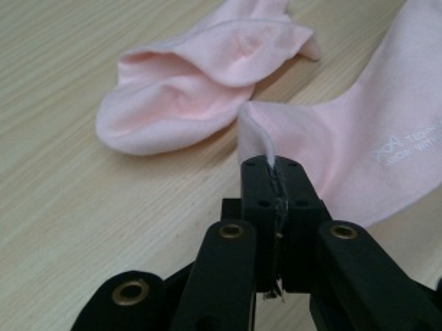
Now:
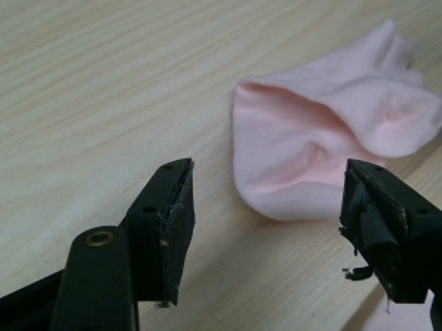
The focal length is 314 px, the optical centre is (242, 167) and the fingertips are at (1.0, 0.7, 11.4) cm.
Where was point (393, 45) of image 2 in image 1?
out of view
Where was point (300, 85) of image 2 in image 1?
[160, 45]
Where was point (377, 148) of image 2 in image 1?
[230, 81]
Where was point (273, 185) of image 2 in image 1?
[129, 126]
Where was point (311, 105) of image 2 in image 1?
[170, 59]
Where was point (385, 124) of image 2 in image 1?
[240, 60]
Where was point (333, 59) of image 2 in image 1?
[202, 22]
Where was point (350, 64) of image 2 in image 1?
[214, 20]
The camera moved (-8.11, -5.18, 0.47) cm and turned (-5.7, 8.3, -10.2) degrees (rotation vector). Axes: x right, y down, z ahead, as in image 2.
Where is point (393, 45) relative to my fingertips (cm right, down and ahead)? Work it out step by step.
In image 1: out of view, so can't triangulate
Estimated depth ≈ 17.7 cm
Right of the camera ≈ 8.6 cm
Down from the camera ≈ -7.0 cm
From the fingertips = (right, down, depth) − fingertips = (8.6, -7.0, 17.7) − (1.0, 0.7, 11.4) = (7.6, -7.7, 6.3) cm
Between the fingers? no
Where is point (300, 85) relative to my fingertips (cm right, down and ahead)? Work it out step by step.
In image 1: (160, 45)
Lens distortion: small
With the camera's turn undone = (160, 45) rotated by (5.7, -8.3, 10.2) degrees = (133, -18)
Disparity in x = 133 − 300 = -167 px
Pixels from centre = 133 − 242 = -109 px
Depth = (focal length × move right − pixels from centre × move ahead) ÷ disparity = (314 × (-8.11) − (-109) × 0.47) ÷ (-167) = (-2546.54 − (-51.23)) ÷ (-167) = -2495.31 ÷ (-167) = 14.9 cm
Right of the camera = (x − centre x) × depth ÷ focal length = (300 − 242) × 14.9 ÷ 314 = 2.8 cm
Down from the camera = (y − centre y) × depth ÷ focal length = (85 − 167) × 14.9 ÷ 314 = -3.9 cm
From the fingertips = (right, down, depth) − fingertips = (2.8, -3.9, 14.9) − (1.0, 0.7, 11.4) = (1.8, -4.6, 3.5) cm
Between the fingers? no
